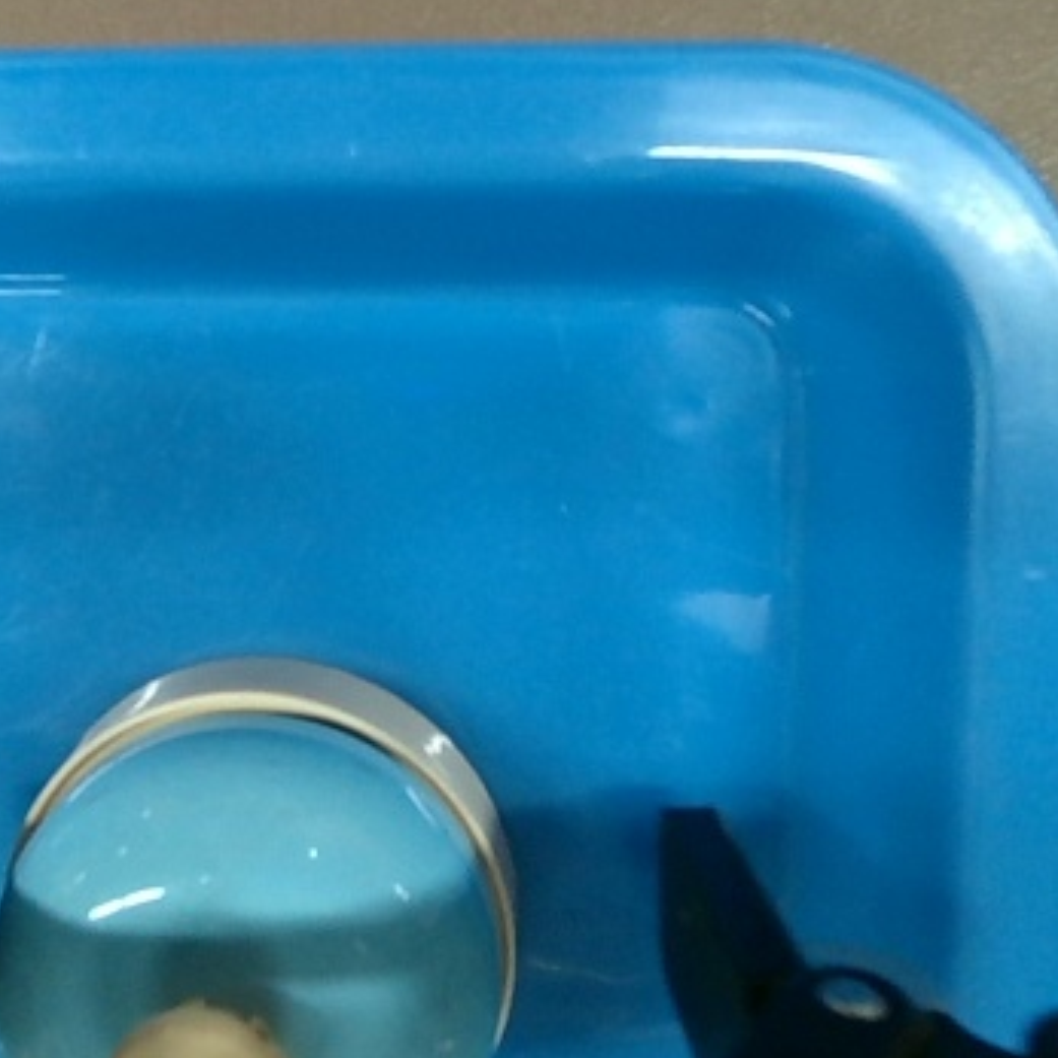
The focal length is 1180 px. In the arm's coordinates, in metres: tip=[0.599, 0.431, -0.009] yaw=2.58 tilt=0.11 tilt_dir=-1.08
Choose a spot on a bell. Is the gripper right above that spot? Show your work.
Bell: at (260, 904)
Going straight down, the gripper lands at: (319, 833)
Gap right in the image ≈ 0.001 m
Gap up in the image ≈ 0.011 m, after correcting for the viewing angle (in raw pixels, the point is below the landing spot)
Image right, in the arm's axes = (cos(yaw), sin(yaw)) = (cos(2.58), sin(2.58)) = (-0.846, 0.533)
Image up, in the arm's axes = (-sin(yaw), cos(yaw)) = (-0.533, -0.846)
Move = gap right × image right + gap up × image up = 0.001 × (-0.846, 0.533) + 0.011 × (-0.533, -0.846) = (-0.007, -0.009) m
New position = tip + move = (0.599, 0.431) + (-0.007, -0.009) = (0.592, 0.422) m
Distance to move = √((-0.007)² + (-0.009)²) = 0.011 m
Lined up (within 0.02 m)? 0.011 < 0.02, so yes
